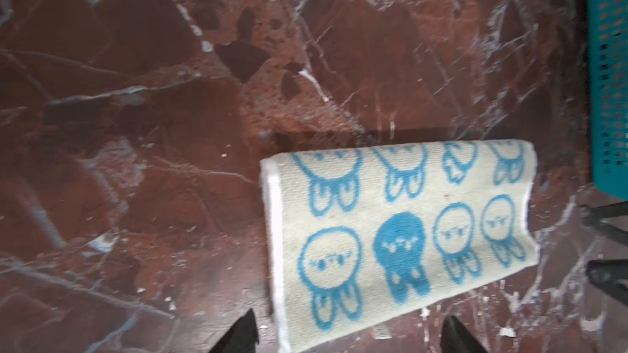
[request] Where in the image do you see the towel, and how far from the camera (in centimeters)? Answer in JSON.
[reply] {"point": [396, 234], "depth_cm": 23}
